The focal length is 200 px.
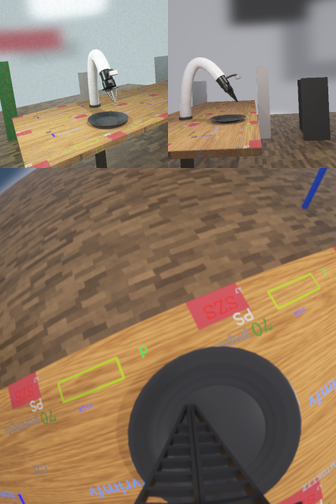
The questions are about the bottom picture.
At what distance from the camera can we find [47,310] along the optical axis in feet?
3.941

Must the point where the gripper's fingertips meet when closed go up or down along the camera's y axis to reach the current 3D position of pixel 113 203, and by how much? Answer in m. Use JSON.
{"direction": "up", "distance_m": 1.235}

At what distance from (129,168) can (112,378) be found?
238.5 cm

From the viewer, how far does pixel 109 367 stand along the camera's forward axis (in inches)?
10.73

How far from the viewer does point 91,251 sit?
1.291 meters

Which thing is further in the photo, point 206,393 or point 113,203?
point 113,203

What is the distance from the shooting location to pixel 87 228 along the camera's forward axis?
1.373 m

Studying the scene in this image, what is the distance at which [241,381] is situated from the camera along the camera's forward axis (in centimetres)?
24.2

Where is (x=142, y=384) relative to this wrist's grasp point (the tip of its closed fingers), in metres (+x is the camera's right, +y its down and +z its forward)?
(-0.050, 0.014, 0.123)

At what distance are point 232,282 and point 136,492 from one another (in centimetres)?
113.9

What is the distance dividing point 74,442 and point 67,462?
4.3cm

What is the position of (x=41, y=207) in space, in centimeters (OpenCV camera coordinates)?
(-149.5, -150.4, 161.8)

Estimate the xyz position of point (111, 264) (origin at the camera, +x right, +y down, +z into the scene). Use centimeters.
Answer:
(-38.2, -48.0, 123.4)

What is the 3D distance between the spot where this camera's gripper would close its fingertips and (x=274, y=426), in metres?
0.167

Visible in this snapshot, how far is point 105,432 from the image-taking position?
24.8cm

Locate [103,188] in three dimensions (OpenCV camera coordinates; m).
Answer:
(-0.655, -1.495, 1.532)

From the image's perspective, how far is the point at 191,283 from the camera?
3.733 ft

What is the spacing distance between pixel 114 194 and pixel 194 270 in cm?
118.0

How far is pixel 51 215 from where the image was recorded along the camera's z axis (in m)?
1.524

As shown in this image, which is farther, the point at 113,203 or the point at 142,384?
the point at 113,203

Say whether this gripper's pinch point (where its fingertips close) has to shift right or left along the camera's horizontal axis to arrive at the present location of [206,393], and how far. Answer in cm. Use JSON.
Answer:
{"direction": "right", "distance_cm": 3.5}

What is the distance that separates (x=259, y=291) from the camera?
28.0 cm

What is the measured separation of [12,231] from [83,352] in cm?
249.3

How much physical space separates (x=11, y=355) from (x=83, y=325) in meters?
0.689
